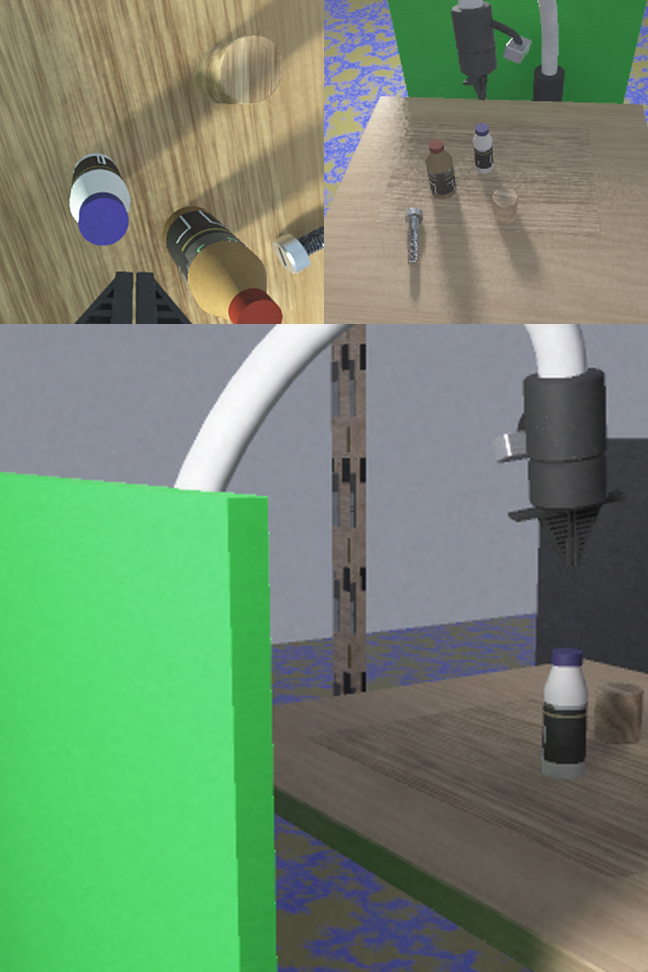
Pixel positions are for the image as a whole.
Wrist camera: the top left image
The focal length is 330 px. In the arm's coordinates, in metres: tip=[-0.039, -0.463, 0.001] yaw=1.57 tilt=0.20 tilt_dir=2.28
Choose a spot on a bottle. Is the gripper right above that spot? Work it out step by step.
Bottle: pixel (101, 201)
Spot straight below the gripper: (113, 208)
Gap right in the picture ≈ -0.006 m
Gap up in the picture ≈ 0.004 m
Picture right, in the arm's axes = (cos(yaw), sin(yaw)) = (cos(1.57), sin(1.57)) = (0.001, 1.000)
Picture up, in the arm's axes = (-sin(yaw), cos(yaw)) = (-1.000, 0.001)
Move = gap right × picture right + gap up × picture up = -0.006 × (0.001, 1.000) + 0.004 × (-1.000, 0.001) = (-0.004, -0.006) m
Goal = tip + move = (-0.039, -0.463) + (-0.004, -0.006) = (-0.043, -0.469) m
Distance to move = √((-0.004)² + (-0.006)²) = 0.007 m
Lined up (within 0.02 m)? 0.007 < 0.02, so yes
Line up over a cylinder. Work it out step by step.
Cylinder: pixel (239, 70)
Spot straight below the gripper: (113, 208)
Gap right in the picture ≈ 0.103 m
Gap up in the picture ≈ 0.083 m
Picture right, in the arm's axes = (cos(yaw), sin(yaw)) = (cos(1.57), sin(1.57)) = (0.001, 1.000)
Picture up, in the arm's axes = (-sin(yaw), cos(yaw)) = (-1.000, 0.001)
Move = gap right × picture right + gap up × picture up = 0.103 × (0.001, 1.000) + 0.083 × (-1.000, 0.001) = (-0.083, 0.103) m
Goal = tip + move = (-0.039, -0.463) + (-0.083, 0.103) = (-0.122, -0.360) m
Distance to move = √((-0.083)² + 0.103²) = 0.132 m
Lined up before moving (within 0.02 m)? 0.132 ≥ 0.02, so no
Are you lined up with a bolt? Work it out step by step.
Bolt: pixel (317, 239)
Spot straight below the gripper: (113, 208)
Gap right in the picture ≈ 0.215 m
Gap up in the picture ≈ -0.076 m
Picture right, in the arm's axes = (cos(yaw), sin(yaw)) = (cos(1.57), sin(1.57)) = (0.001, 1.000)
Picture up, in the arm's axes = (-sin(yaw), cos(yaw)) = (-1.000, 0.001)
Move = gap right × picture right + gap up × picture up = 0.215 × (0.001, 1.000) + (-0.076) × (-1.000, 0.001) = (0.076, 0.215) m
Goal = tip + move = (-0.039, -0.463) + (0.076, 0.215) = (0.037, -0.248) m
Distance to move = √(0.076² + 0.215²) = 0.228 m
Lined up (within 0.02 m)? 0.228 ≥ 0.02, so no
